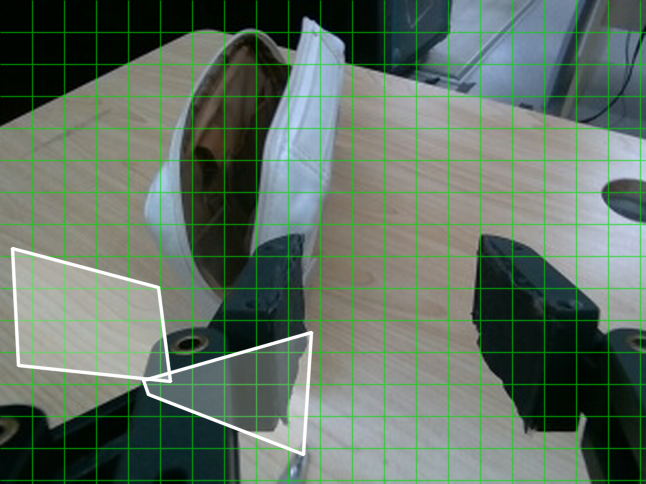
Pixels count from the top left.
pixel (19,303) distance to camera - 29.9 centimetres
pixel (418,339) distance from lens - 24.9 centimetres
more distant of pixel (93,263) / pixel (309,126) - pixel (93,263)
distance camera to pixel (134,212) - 34.9 centimetres
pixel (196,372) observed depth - 6.3 centimetres
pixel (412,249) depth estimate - 29.7 centimetres
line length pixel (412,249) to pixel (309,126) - 12.1 centimetres
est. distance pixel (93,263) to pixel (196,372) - 29.0 centimetres
